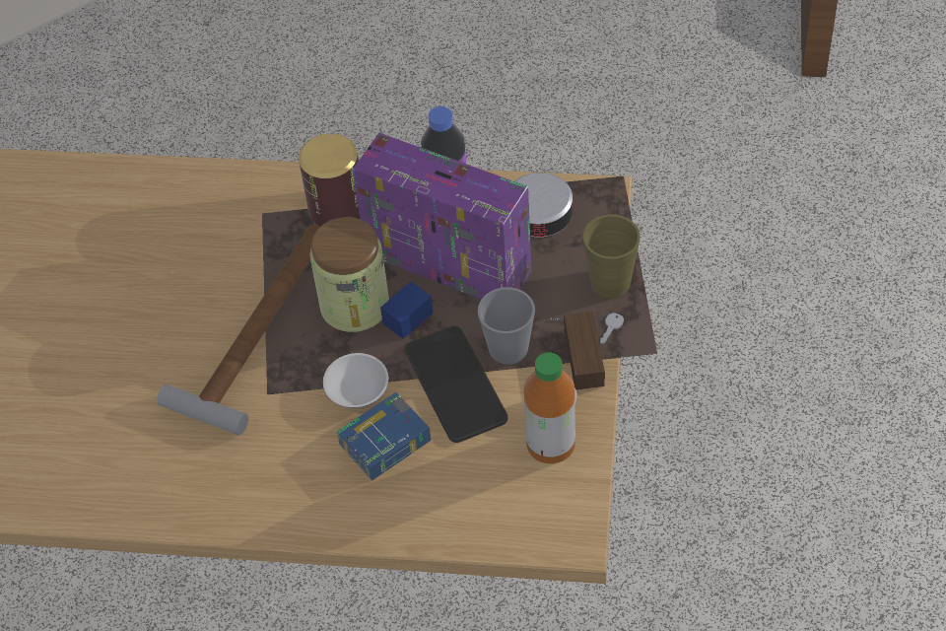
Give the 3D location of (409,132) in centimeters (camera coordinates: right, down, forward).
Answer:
(-12.5, -35.9, 352.3)

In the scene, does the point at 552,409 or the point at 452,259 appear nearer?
the point at 552,409

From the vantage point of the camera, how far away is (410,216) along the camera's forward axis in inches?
85.15

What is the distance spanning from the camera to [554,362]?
6.459 feet

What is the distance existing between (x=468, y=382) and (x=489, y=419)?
6.0 cm

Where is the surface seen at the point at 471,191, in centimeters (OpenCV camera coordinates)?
(-0.2, -14.6, 211.5)

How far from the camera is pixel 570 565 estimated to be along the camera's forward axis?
2001 mm

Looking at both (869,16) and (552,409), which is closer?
(552,409)

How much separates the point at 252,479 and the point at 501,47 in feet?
5.75

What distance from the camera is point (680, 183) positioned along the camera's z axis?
11.188ft

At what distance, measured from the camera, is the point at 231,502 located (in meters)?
2.07

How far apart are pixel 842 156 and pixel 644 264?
0.46 metres

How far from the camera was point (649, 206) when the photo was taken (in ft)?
11.09

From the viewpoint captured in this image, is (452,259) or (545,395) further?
(452,259)

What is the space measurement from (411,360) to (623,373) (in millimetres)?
1047

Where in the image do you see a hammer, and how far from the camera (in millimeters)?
[239, 350], 2169 millimeters

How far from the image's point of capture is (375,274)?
213.8 cm

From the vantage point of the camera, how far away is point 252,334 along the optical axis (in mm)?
2184

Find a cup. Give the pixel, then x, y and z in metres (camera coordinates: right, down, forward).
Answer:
(611,253), at (0.172, -0.076, 2.224)
